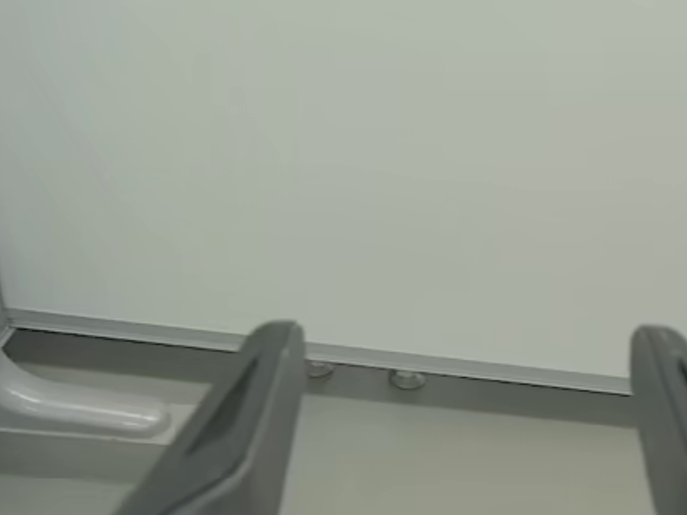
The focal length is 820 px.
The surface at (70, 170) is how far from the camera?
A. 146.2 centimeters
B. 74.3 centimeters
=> B.
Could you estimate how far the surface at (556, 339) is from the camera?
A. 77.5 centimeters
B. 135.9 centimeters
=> A.
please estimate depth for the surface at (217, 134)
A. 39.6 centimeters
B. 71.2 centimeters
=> B.
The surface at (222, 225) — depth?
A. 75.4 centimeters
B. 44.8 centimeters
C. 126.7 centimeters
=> A.
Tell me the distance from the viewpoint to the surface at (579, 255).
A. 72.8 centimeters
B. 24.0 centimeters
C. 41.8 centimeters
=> A.
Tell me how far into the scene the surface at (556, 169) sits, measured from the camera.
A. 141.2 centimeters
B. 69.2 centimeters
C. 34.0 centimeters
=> B.
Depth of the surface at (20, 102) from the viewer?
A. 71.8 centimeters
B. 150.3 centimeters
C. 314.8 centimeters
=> A.
